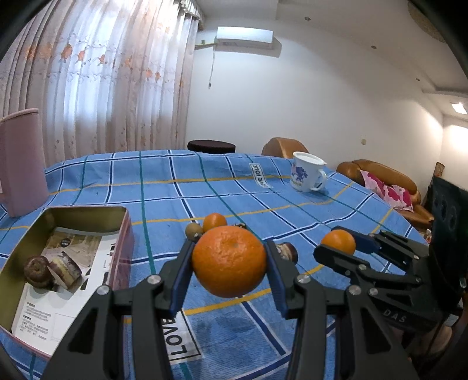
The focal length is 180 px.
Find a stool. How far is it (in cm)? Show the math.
Pixel: (213, 147)
Edge pixels: (187, 144), (235, 149)
Apparent size = √((235 - 187)² + (149 - 144)²) = 48 px
Physical size ≈ 58.1 cm
Distance from the camera = focal length · physical size / apparent size = 180 · 58.1 / 48 = 217.9 cm
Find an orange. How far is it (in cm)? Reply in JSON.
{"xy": [228, 256], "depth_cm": 9.2}
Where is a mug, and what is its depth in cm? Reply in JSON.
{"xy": [307, 174], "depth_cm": 45.8}
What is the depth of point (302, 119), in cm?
228.4
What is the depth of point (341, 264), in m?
0.12
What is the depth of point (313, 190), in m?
0.48
